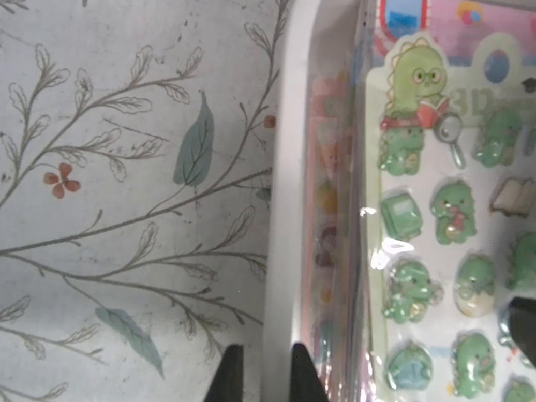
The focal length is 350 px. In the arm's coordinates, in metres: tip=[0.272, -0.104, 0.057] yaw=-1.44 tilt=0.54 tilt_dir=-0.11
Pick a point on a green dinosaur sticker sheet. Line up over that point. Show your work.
Green dinosaur sticker sheet: pixel (489, 87)
Spot straight below the gripper: (263, 362)
Gap right in the image ≈ 0.076 m
Gap up in the image ≈ 0.076 m
Image right, in the arm's axes = (cos(yaw), sin(yaw)) = (cos(-1.44), sin(-1.44)) = (0.130, -0.991)
Image up, in the arm's axes = (-sin(yaw), cos(yaw)) = (0.991, 0.130)
Move = gap right × image right + gap up × image up = 0.076 × (0.130, -0.991) + 0.076 × (0.991, 0.130) = (0.085, -0.065) m
Target = tip + move = (0.272, -0.104) + (0.085, -0.065) = (0.357, -0.169) m
Distance to move = √(0.085² + (-0.065)²) = 0.107 m
Already lined up (within 0.02 m)? 0.107 ≥ 0.02, so no
